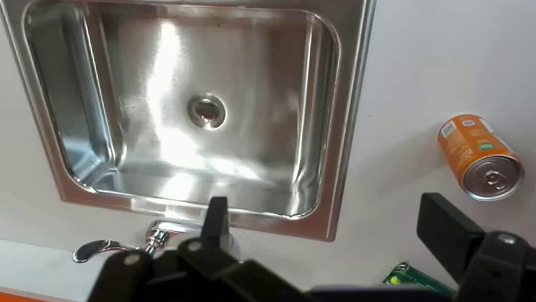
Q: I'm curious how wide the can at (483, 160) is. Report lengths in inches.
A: 2.3
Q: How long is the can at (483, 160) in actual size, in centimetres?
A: 10.9
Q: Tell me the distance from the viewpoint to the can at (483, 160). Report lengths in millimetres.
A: 344
